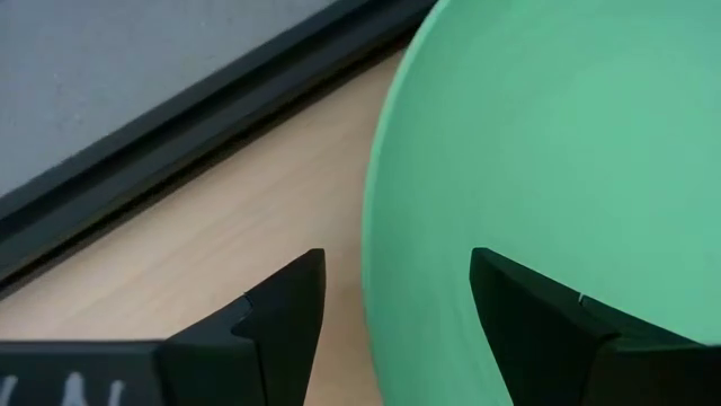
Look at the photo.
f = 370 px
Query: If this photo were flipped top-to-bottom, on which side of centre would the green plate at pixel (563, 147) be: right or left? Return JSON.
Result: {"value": "right"}
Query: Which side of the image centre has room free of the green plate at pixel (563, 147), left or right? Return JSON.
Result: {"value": "left"}
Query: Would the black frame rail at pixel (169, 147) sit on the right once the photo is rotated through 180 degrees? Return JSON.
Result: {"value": "yes"}
